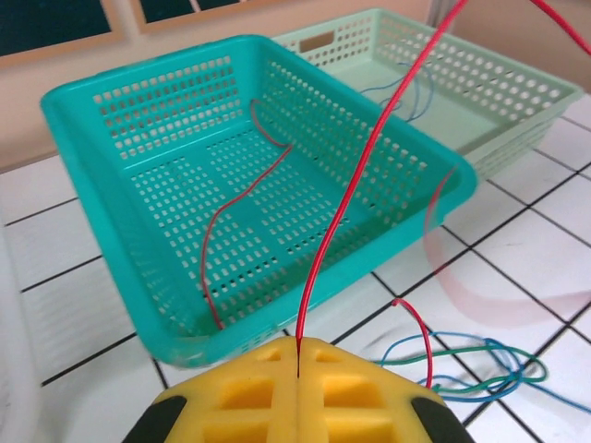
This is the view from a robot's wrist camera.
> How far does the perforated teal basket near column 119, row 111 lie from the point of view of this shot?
The camera is 40.7 cm from the perforated teal basket near column 119, row 111.
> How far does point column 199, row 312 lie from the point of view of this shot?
The camera is 31.0 cm from point column 199, row 312.
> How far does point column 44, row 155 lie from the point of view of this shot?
The camera is 48.5 cm from point column 44, row 155.
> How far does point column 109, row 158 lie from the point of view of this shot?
The camera is 41.8 cm from point column 109, row 158.
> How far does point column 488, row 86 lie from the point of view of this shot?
The camera is 48.2 cm from point column 488, row 86.
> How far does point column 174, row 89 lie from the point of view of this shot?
The camera is 43.4 cm from point column 174, row 89.
